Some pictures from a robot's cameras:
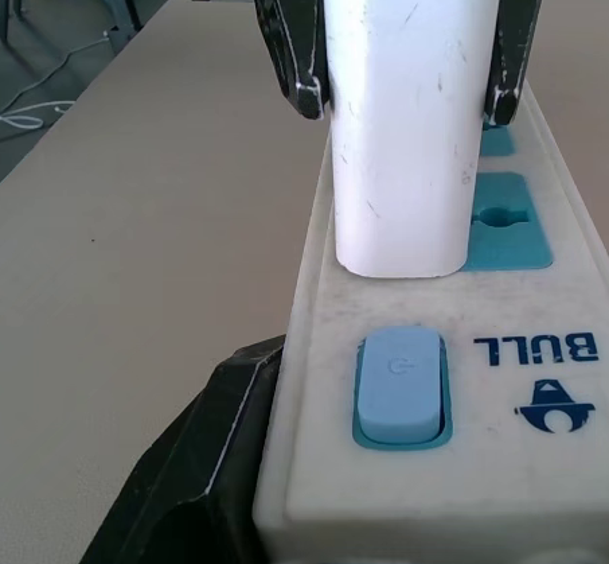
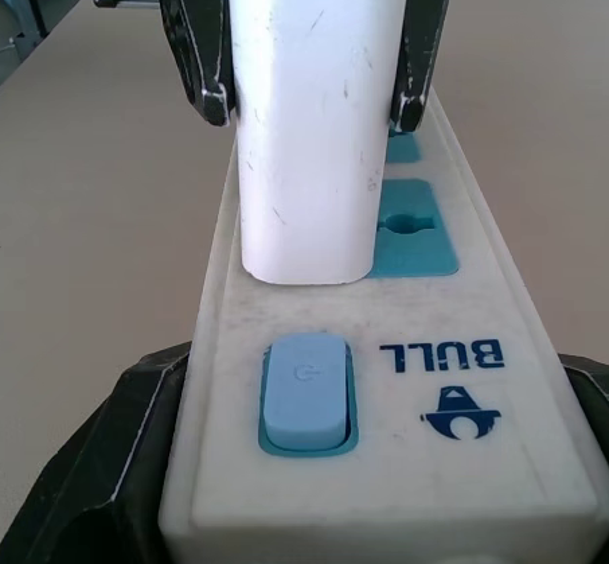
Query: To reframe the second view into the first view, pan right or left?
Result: left
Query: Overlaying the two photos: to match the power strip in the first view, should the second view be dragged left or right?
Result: right
